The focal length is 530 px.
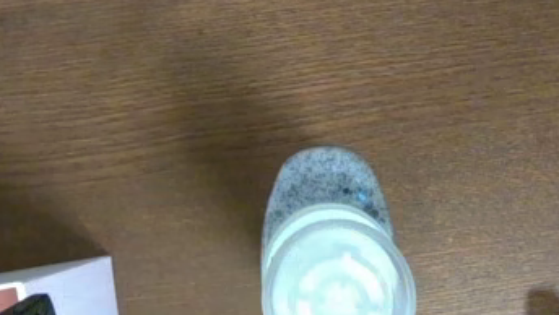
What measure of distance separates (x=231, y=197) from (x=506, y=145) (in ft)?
0.501

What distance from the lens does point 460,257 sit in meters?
0.281

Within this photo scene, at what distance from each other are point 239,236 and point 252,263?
16 mm

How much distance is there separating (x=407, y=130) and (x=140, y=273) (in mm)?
164

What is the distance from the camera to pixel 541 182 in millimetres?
282

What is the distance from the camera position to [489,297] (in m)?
0.279

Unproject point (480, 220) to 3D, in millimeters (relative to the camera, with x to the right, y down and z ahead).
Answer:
(108, 34, 282)

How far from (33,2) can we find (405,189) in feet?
0.775

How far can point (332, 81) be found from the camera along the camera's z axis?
0.291m

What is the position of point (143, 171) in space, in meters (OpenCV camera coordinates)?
(-0.074, 0.007, 0.292)

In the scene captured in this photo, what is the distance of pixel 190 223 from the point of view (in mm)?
289

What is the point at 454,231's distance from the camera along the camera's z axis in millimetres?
283

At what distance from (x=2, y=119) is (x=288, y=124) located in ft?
0.526

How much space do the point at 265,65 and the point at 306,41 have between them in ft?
0.088

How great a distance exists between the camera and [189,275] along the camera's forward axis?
287 mm

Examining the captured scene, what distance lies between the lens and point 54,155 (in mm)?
295

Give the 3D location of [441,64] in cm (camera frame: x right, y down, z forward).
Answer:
(9.0, -5.2, 29.0)

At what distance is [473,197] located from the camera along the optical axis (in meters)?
0.283
